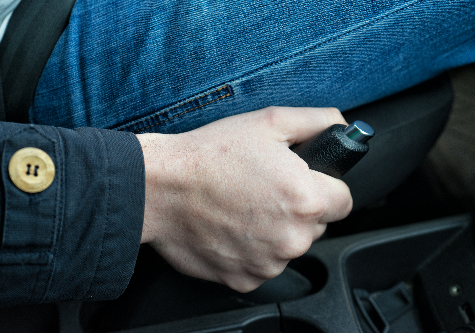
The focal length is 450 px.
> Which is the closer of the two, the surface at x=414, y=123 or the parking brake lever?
parking brake lever
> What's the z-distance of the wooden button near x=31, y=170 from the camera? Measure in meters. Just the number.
0.214
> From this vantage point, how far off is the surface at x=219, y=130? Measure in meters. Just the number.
0.266
